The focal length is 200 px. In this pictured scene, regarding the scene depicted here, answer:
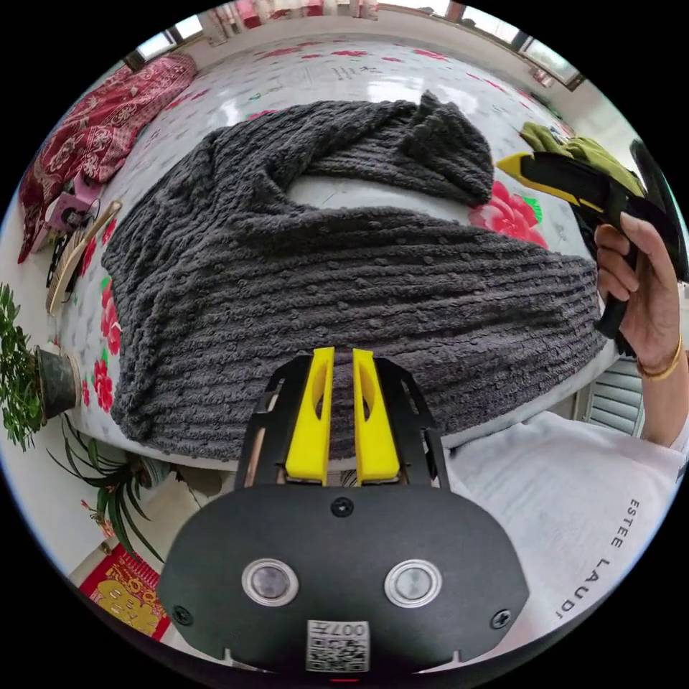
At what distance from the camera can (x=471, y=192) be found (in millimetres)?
189

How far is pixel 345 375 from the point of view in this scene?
0.187 metres
